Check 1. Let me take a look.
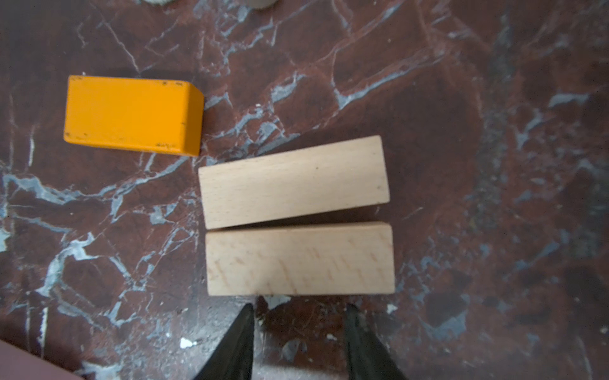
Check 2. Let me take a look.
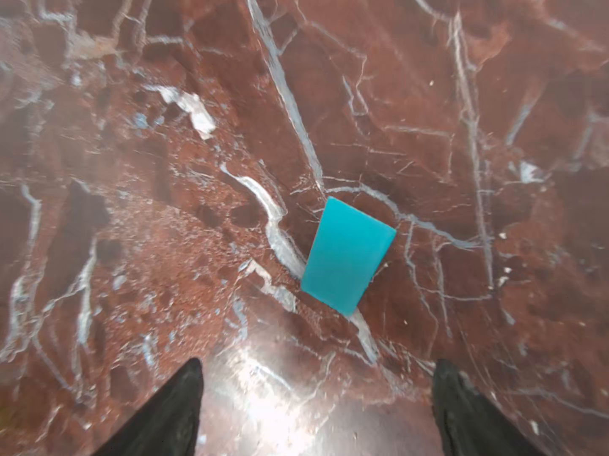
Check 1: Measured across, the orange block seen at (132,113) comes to 29 millimeters.
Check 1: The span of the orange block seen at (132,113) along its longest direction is 60 millimeters.
